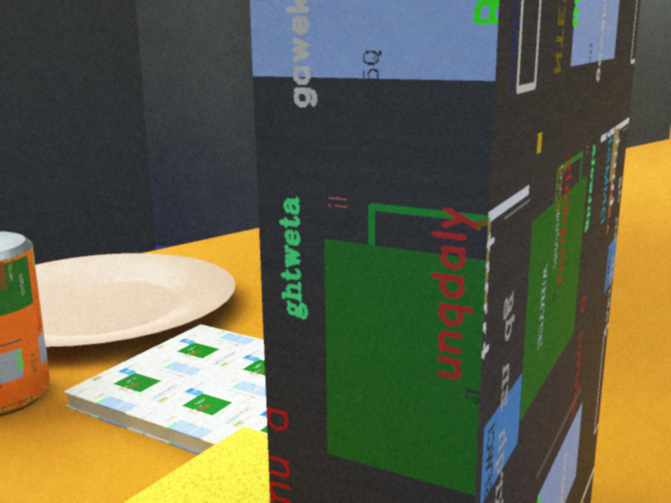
<question>depth of the plate near 126,295
(Unit: inches) Just the number.</question>
<answer>27.7</answer>
<question>How far into the scene is the point at 266,380, counting from the camera? (Unit: inches) Just the number.</question>
<answer>8.0</answer>
<question>closest to cam between the point at 361,57 and the point at 205,428?</question>
<answer>point at 361,57</answer>
<question>How much distance separates the camera from the point at 214,102? (Unit: inches) Just the number.</question>
<answer>120.1</answer>
<question>Does the camera see the point at 273,205 at a greater distance than the point at 4,1?</question>
<answer>no</answer>
<question>Depth estimate for the point at 564,408, please. (Unit: inches) Just the number.</question>
<answer>11.1</answer>
<question>In three-dimensional space, how far apart are the plate near 126,295 and the point at 361,57? (Unit: inches) Just the number.</question>
<answer>22.9</answer>
